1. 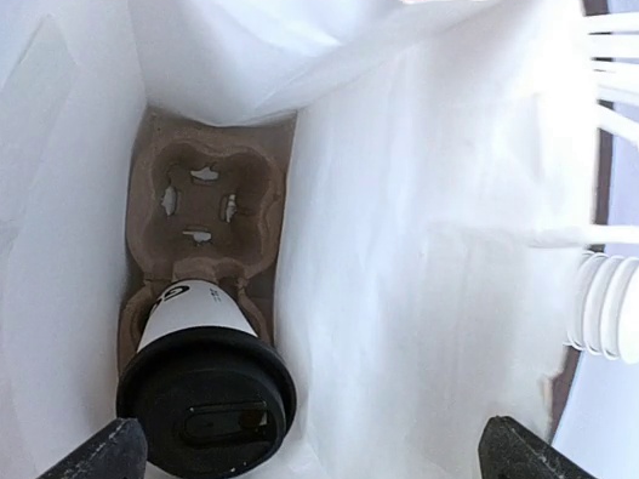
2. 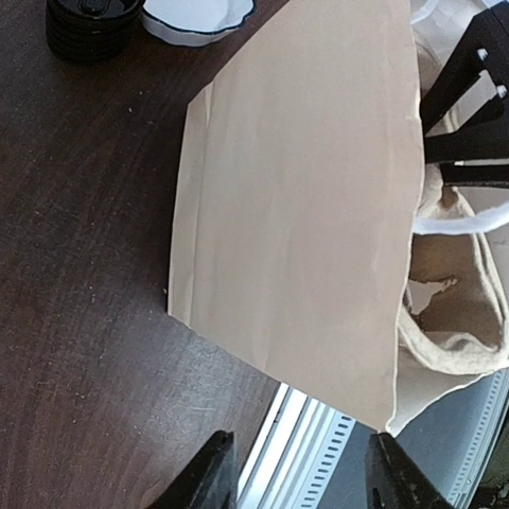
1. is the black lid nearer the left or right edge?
left
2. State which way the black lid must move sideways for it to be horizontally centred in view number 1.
right
